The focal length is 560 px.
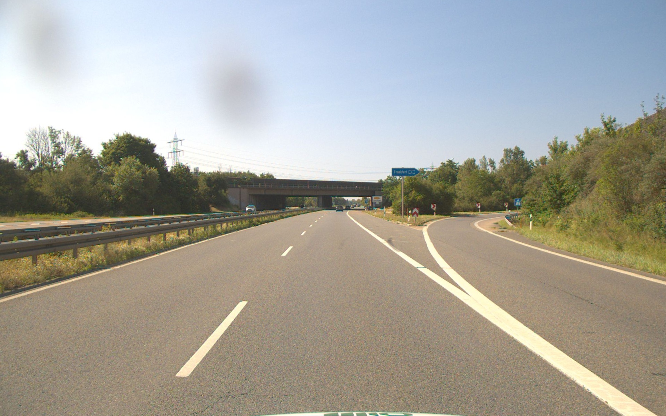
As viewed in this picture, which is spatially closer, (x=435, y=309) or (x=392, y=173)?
(x=435, y=309)

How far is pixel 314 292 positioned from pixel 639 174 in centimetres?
1879

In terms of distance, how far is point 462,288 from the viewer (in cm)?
1050

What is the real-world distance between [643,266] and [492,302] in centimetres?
794

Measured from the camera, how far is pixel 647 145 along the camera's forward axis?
27.6 m

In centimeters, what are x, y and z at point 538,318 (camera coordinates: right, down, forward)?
(277, 150, 777)

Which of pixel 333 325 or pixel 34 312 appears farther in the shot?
pixel 34 312

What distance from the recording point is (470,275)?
12.6 metres

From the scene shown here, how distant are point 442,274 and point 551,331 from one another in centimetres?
568

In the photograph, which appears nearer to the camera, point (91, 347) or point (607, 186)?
point (91, 347)

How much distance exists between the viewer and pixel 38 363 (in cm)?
534

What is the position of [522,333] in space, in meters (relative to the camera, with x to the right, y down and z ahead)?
(2.24, 1.50, 6.82)

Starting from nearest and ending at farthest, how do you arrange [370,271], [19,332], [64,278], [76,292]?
[19,332] → [76,292] → [64,278] → [370,271]

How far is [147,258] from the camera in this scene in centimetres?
1567

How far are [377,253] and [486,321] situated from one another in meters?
10.5

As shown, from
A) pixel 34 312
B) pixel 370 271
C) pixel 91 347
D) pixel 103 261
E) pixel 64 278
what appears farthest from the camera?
pixel 103 261

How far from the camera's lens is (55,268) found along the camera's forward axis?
39.9 feet

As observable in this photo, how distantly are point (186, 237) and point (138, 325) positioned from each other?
18.7m

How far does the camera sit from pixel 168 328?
6.89m

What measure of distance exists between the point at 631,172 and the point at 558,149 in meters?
33.6

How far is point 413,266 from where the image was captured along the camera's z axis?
14354mm

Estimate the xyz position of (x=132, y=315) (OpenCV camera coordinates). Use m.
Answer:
(-2.81, 1.44, 7.64)

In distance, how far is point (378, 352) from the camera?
19.4 ft
